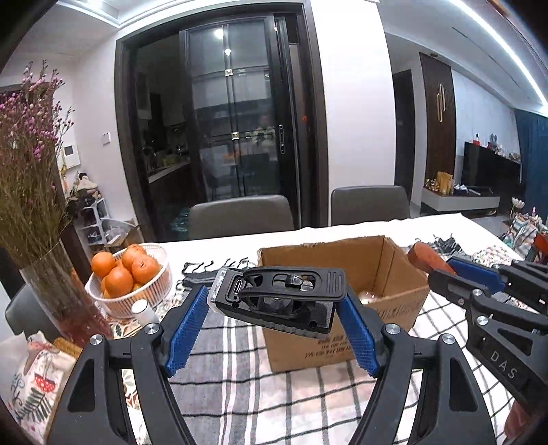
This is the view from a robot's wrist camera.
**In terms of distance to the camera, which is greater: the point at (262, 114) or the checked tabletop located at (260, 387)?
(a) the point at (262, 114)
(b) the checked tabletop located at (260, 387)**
a

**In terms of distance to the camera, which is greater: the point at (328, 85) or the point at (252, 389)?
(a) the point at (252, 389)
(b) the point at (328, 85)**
b

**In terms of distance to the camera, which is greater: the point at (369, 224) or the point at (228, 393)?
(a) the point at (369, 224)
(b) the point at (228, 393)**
a

